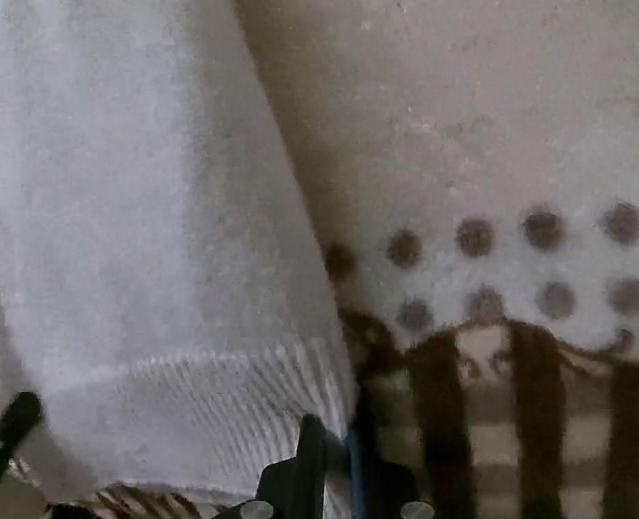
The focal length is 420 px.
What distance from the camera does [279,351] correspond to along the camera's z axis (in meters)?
0.12

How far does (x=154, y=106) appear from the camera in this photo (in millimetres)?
113

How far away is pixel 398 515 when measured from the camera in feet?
0.24

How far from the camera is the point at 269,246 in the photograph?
117 mm

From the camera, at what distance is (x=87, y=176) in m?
0.14

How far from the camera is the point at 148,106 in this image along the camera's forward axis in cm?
11.4

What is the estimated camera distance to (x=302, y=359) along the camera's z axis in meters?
0.12

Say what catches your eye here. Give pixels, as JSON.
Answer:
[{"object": "blanket", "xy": [580, 95]}]
